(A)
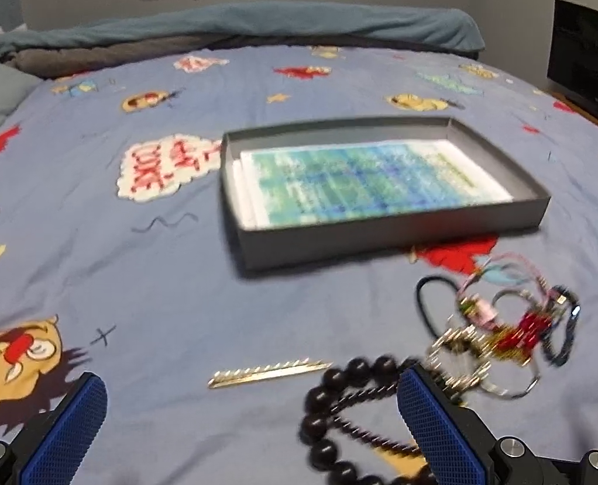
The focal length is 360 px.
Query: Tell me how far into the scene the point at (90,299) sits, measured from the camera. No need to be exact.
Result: 229 millimetres
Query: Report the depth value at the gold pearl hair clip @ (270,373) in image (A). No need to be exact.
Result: 191 millimetres
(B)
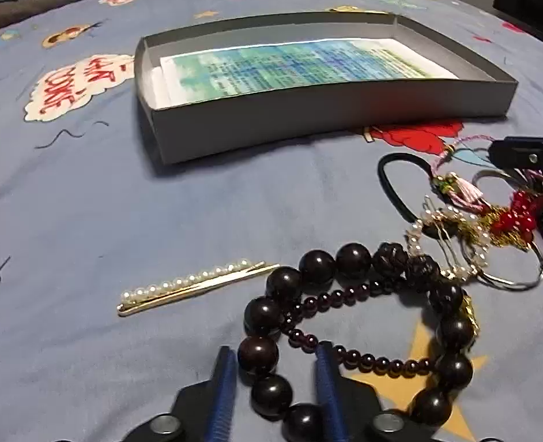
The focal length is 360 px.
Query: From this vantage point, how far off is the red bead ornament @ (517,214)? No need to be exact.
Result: 156 millimetres
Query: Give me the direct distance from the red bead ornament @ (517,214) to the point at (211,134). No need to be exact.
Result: 172 millimetres
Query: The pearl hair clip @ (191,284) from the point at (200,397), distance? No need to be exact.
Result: 60 millimetres
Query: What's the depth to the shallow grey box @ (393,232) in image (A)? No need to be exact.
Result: 262 millimetres
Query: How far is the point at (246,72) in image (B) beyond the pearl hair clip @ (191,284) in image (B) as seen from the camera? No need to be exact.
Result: 154 millimetres
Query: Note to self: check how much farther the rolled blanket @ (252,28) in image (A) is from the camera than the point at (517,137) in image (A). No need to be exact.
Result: 506 millimetres
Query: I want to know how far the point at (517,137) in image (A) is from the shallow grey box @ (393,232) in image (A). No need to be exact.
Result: 416 millimetres
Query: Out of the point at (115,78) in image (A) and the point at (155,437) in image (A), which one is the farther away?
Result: the point at (115,78) in image (A)
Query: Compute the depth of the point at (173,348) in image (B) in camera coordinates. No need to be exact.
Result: 116 millimetres
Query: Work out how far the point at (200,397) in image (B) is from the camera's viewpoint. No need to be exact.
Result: 84 millimetres
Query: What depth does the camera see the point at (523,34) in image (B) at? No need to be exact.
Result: 635 millimetres
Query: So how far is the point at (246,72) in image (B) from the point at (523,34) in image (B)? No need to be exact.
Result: 812 millimetres
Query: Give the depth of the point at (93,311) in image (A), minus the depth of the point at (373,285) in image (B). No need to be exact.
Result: 86 millimetres
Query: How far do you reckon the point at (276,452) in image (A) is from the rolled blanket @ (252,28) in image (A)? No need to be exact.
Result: 1171 millimetres
